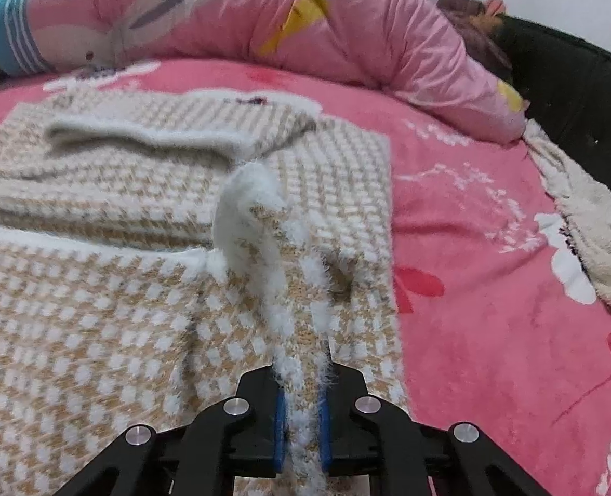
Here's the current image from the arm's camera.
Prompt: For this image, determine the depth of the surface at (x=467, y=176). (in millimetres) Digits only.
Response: 373

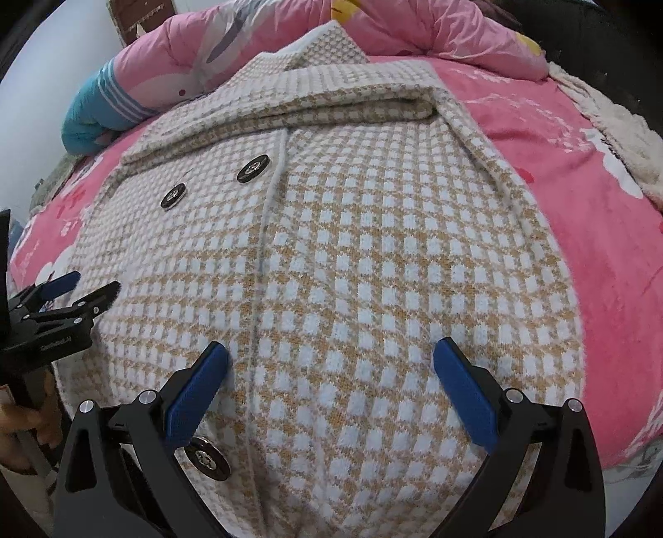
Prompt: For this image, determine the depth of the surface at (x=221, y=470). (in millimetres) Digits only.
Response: 82

